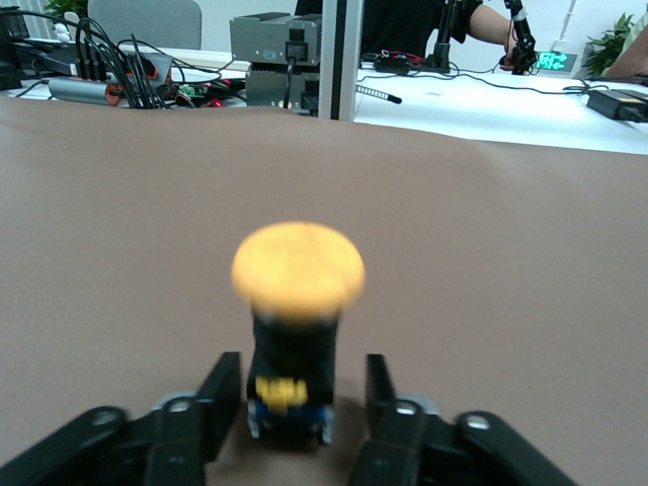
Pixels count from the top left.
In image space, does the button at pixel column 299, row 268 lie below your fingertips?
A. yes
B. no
B
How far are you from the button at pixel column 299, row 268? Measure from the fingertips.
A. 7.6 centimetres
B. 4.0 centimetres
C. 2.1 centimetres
A
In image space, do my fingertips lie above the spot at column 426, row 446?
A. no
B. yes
B
